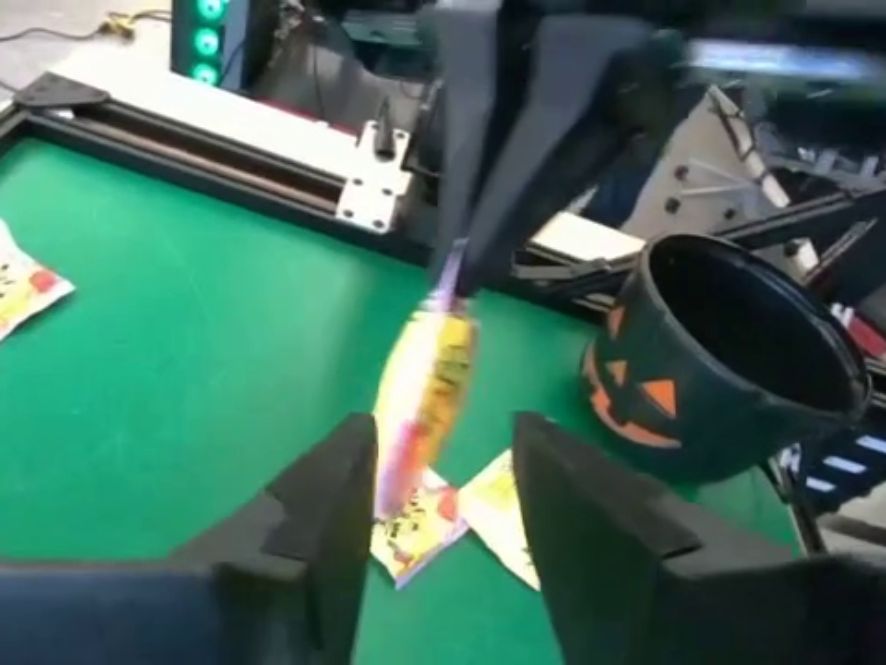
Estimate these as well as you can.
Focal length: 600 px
**Question:** How far must the fingertips go to be at the yellow packet at pixel (490, 505)?
**Answer:** The gap is 319 mm.

